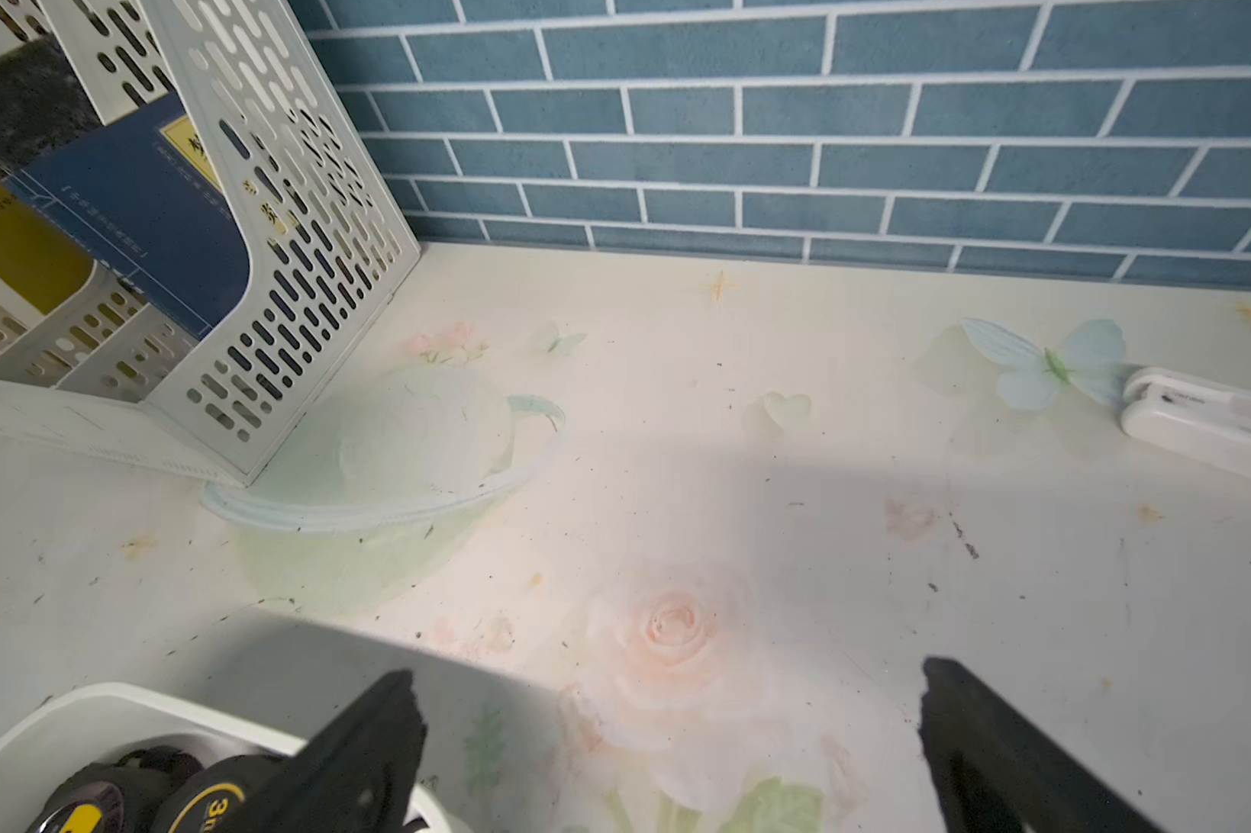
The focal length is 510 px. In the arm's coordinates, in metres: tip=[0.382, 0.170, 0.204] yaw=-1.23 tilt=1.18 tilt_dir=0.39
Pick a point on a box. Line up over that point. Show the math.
Box: at (75, 705)
Where the gripper would land: (715, 797)
Gap right in the picture ≈ -0.290 m
Gap up in the picture ≈ 0.028 m
Picture right, in the arm's axes = (cos(yaw), sin(yaw)) = (cos(-1.23), sin(-1.23)) = (0.334, -0.942)
Picture up, in the arm's axes = (-sin(yaw), cos(yaw)) = (0.942, 0.334)
Move = gap right · picture right + gap up · picture up = -0.290 · (0.334, -0.942) + 0.028 · (0.942, 0.334) = (-0.070, 0.283) m
Goal = tip + move = (0.382, 0.170) + (-0.070, 0.283) = (0.312, 0.453) m
Distance to move = √((-0.070)² + 0.283²) = 0.292 m
Lined up before the move (within 0.02 m)? 0.292 ≥ 0.02, so no
